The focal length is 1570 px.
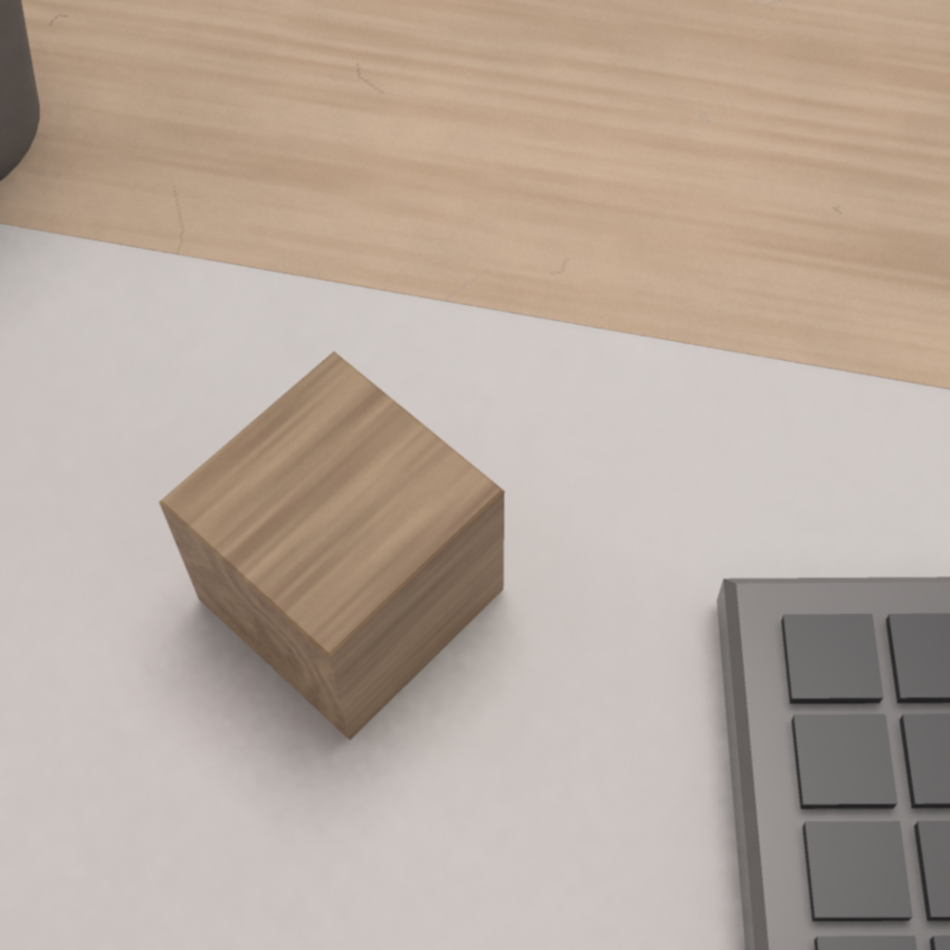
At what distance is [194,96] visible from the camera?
0.365m

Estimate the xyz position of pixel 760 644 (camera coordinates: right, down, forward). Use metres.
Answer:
(0.052, 0.031, 0.284)

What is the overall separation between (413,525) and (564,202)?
11.3cm

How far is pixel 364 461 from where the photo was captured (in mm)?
271

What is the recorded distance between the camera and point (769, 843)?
267 mm

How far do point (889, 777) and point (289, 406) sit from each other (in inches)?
4.81

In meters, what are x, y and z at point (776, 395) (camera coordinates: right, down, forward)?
(0.062, -0.016, 0.325)

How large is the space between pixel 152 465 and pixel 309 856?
8.8 cm

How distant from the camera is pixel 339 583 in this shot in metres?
0.260

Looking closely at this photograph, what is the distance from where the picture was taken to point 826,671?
10.94 inches

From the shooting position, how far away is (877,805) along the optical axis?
0.267 metres

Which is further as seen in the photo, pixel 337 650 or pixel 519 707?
pixel 519 707

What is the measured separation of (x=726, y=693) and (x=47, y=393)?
0.152m

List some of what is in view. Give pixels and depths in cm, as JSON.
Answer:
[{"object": "block", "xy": [341, 541], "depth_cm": 26.4}]

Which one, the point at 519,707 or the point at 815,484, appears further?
the point at 815,484

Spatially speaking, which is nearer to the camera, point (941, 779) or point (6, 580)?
point (941, 779)

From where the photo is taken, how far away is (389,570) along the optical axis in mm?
261

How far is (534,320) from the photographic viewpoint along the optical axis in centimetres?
33.5
